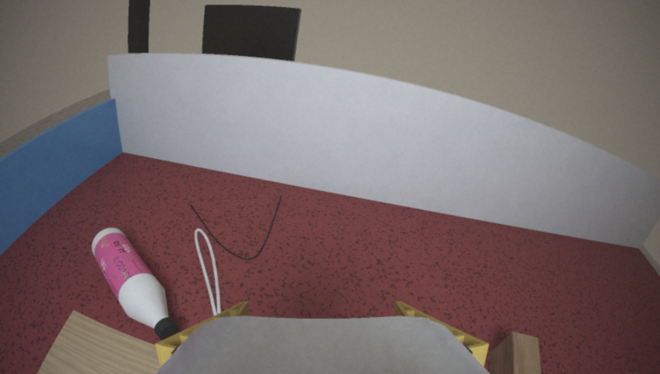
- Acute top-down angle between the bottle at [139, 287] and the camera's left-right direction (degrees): 35
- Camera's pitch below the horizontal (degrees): 31
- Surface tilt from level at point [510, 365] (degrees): 89
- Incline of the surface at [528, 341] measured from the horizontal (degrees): 0
